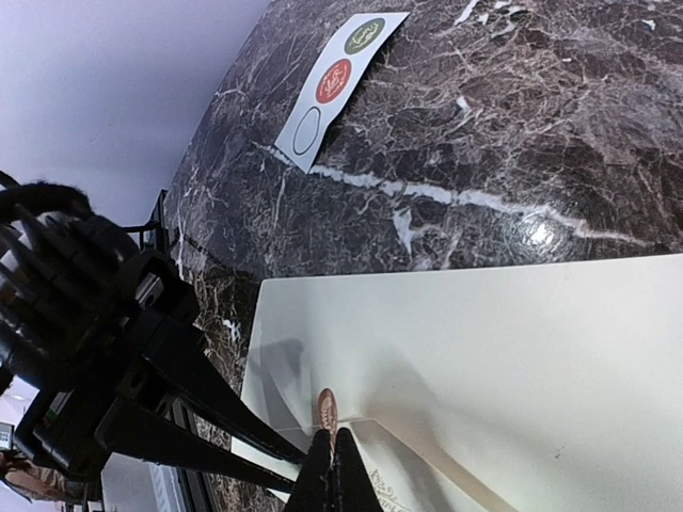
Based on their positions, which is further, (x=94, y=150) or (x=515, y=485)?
(x=94, y=150)

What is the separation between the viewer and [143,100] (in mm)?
471

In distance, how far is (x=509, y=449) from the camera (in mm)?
83

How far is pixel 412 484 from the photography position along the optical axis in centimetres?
10.1

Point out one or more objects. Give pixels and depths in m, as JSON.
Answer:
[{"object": "envelope", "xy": [512, 351], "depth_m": 0.092}, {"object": "small white sticker strip", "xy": [337, 80], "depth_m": 0.204}]

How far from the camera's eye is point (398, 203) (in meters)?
0.144

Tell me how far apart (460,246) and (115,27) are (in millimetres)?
556

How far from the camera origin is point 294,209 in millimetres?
206

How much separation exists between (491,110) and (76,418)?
183mm

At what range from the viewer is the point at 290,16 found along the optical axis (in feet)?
1.095

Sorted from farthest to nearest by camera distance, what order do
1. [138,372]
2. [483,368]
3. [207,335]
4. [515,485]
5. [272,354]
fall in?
[207,335], [272,354], [138,372], [483,368], [515,485]

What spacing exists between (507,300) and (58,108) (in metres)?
0.613

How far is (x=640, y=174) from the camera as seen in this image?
0.241 ft

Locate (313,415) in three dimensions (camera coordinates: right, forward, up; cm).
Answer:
(-0.8, 14.6, -6.8)

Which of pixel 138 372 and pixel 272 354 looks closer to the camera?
pixel 138 372

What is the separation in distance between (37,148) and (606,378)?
2.232 feet

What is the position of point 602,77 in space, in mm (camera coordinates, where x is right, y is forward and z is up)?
(87, 86, 58)

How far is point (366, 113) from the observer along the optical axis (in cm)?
17.8
